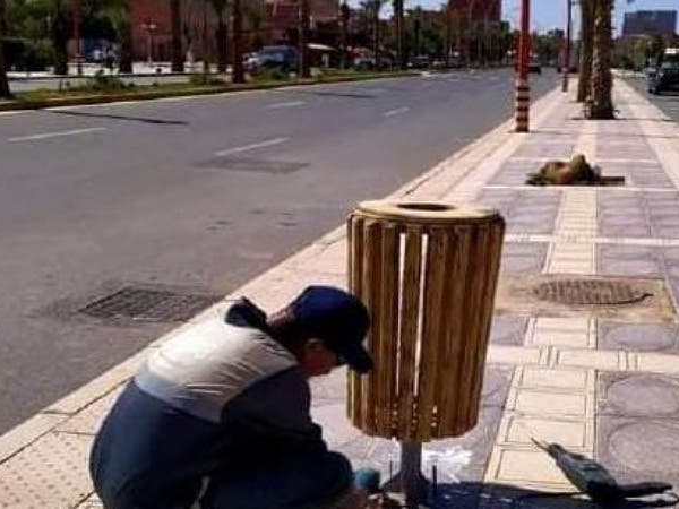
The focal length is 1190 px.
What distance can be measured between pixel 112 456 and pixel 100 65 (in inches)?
2962

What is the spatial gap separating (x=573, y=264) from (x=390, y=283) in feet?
16.3

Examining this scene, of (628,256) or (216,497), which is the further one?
(628,256)

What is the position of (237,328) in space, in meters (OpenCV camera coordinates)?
(-0.26, 0.19, 2.98)

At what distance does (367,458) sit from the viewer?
4.30 metres

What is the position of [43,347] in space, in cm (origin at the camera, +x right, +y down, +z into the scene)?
(-149, 47, 603)

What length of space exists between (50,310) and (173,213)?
4.15 meters

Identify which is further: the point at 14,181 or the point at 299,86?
the point at 299,86

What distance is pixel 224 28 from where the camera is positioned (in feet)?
213

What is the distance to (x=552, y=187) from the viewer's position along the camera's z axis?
44.5 feet

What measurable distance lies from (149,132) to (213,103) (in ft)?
38.0

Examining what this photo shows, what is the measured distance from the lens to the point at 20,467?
13.8ft

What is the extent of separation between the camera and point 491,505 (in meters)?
3.90

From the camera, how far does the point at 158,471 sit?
9.62 ft

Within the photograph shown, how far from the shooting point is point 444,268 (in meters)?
3.61

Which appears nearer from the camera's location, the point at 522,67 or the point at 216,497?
the point at 216,497

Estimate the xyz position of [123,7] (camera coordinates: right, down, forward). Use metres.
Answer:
(-13.22, -15.17, 73.29)

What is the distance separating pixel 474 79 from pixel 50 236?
214 feet

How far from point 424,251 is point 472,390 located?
0.53m

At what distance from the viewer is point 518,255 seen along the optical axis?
346 inches

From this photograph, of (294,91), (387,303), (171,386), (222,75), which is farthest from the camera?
(222,75)

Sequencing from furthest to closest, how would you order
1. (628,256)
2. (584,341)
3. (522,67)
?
(522,67) → (628,256) → (584,341)

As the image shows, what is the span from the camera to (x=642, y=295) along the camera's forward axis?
7.25 metres
